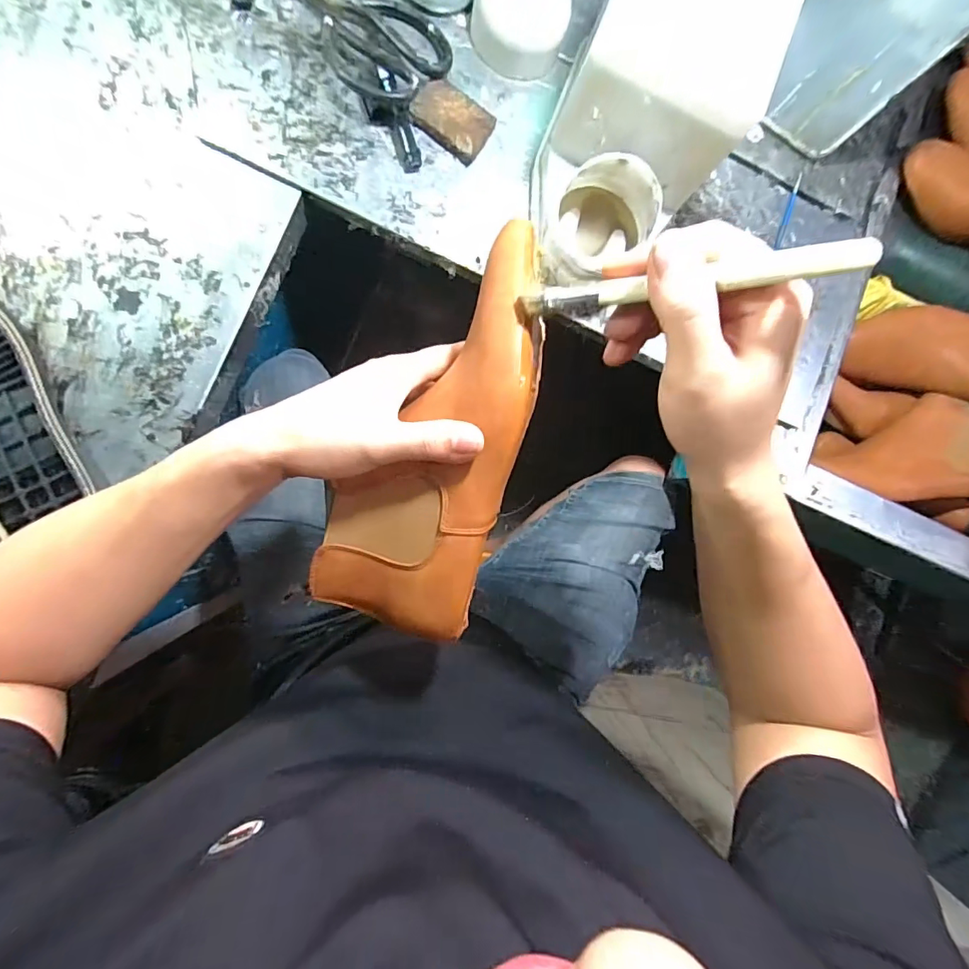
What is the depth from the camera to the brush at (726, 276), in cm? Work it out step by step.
Opposite edges: (519, 308), (882, 250)
Real size across the line of sight ≈ 17.2 cm
Size in the image = √((882 − 519)² + (308 − 250)²) = 368 px
Focal length ≈ 480 px
Distance from the camera = focal length × real size ÷ size in the image = 480 × 17.2 ÷ 368 = 22.4 cm
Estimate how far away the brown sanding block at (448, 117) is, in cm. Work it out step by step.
Opposite edges: (416, 93), (484, 145)
Real size across the line of sight ≈ 8.0 cm
Size in the image = √((484 − 416)² + (145 − 93)²) = 86 px
Distance from the camera = focal length × real size ÷ size in the image = 480 × 8.0 ÷ 86 = 44.7 cm
